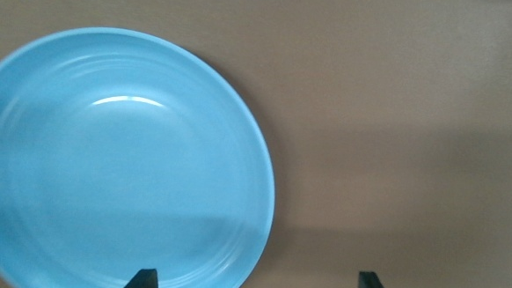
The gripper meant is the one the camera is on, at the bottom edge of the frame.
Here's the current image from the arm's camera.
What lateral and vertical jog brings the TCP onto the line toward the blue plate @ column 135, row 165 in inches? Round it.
4 inches left, then 2 inches up
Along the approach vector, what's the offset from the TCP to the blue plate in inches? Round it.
3 inches
